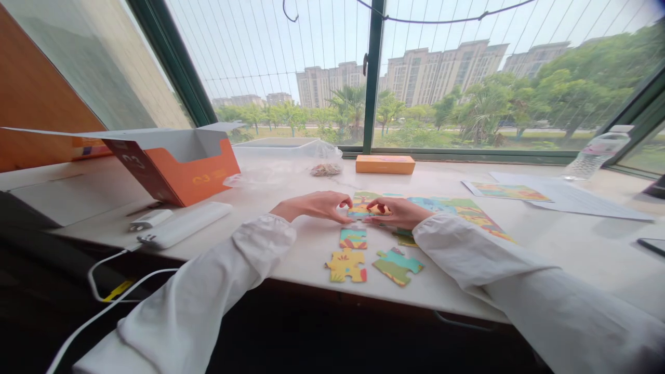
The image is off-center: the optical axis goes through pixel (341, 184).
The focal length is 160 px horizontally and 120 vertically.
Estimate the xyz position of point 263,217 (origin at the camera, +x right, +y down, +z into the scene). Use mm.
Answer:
(-128, 73, 271)

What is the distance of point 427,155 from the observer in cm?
81.8

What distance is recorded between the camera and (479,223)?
349 mm

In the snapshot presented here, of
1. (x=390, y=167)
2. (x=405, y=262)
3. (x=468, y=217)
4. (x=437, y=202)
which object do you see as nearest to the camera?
(x=405, y=262)

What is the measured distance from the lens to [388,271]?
0.809 ft

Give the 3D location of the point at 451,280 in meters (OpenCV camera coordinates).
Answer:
(0.156, 0.181, 0.232)

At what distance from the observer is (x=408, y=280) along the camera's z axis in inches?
9.19

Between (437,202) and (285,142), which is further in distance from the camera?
(285,142)

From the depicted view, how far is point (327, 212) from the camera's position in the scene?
0.331m

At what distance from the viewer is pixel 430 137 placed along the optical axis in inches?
197.56

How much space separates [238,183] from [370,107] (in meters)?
0.636

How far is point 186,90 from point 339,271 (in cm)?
121.8

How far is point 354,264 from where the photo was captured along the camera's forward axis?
259 mm

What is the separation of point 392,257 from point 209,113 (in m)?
1.209

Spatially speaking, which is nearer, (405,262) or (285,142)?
(405,262)

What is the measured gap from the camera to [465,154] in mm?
791

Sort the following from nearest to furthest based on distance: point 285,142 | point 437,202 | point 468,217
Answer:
point 468,217 < point 437,202 < point 285,142

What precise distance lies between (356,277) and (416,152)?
79.4 centimetres

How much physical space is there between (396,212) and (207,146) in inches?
24.52

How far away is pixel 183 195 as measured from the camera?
0.431 m

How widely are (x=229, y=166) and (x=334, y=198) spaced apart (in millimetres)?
403

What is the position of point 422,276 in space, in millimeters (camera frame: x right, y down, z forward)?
(119, 178, 240)

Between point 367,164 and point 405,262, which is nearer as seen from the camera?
point 405,262
